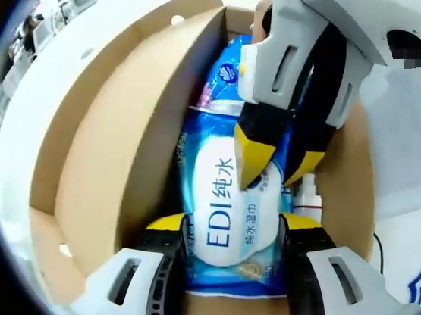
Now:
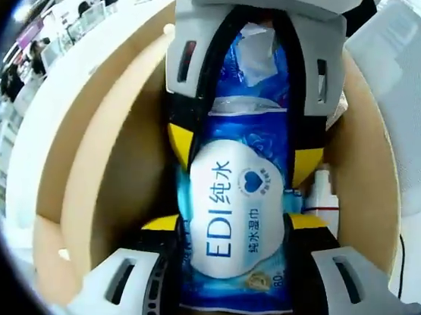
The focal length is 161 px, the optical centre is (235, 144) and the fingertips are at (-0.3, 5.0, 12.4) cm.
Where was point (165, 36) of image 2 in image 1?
[172, 28]
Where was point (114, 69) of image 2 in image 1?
[116, 54]
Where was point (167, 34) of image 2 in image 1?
[175, 26]
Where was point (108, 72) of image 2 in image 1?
[110, 58]
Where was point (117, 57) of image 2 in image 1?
[120, 42]
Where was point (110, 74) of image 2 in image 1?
[111, 59]
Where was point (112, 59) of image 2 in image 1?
[115, 44]
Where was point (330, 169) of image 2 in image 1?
[315, 173]
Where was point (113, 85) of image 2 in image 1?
[115, 70]
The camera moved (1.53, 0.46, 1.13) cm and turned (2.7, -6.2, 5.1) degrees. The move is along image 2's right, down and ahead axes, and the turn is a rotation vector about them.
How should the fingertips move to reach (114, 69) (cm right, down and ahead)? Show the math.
Same point in image 1: (116, 54)
Lens distortion: noticeable, but triangulation still works here
Corrected for the turn = (116, 54) rotated by (-2.7, 6.2, -5.1) degrees = (137, 79)
Parallax in x = 137 − 114 = 23 px
Pixels from centre = 137 − 235 = -98 px
Depth = (focal length × move right − pixels from centre × move ahead) / parallax = (161 × 1.53 − (-98) × 1.13) / 23 = (246.33 − (-110.74)) / 23 = 357.07 / 23 = 15.5 cm
Right of the camera ≈ -16.4 cm
Down from the camera ≈ -10.3 cm
From the fingertips = (right, down, depth) − fingertips = (-16.4, -10.3, 15.5) − (-0.3, 5.0, 12.4) = (-16.1, -15.3, 3.1) cm
Is that point where the fingertips would close? no
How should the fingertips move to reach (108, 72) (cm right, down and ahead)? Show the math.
Same point in image 1: (110, 58)
Lens distortion: noticeable, but triangulation still works here
Corrected for the turn = (110, 58) rotated by (-2.7, 6.2, -5.1) degrees = (132, 83)
Parallax in x = 132 − 108 = 24 px
Pixels from centre = 132 − 235 = -103 px
Depth = (focal length × move right − pixels from centre × move ahead) / parallax = (161 × 1.53 − (-103) × 1.13) / 24 = (246.33 − (-116.39)) / 24 = 362.72 / 24 = 15.1 cm
Right of the camera ≈ -17.4 cm
Down from the camera ≈ -9.9 cm
From the fingertips = (right, down, depth) − fingertips = (-17.4, -9.9, 15.1) − (-0.3, 5.0, 12.4) = (-17.1, -14.9, 2.7) cm
Is that point where the fingertips would close? no
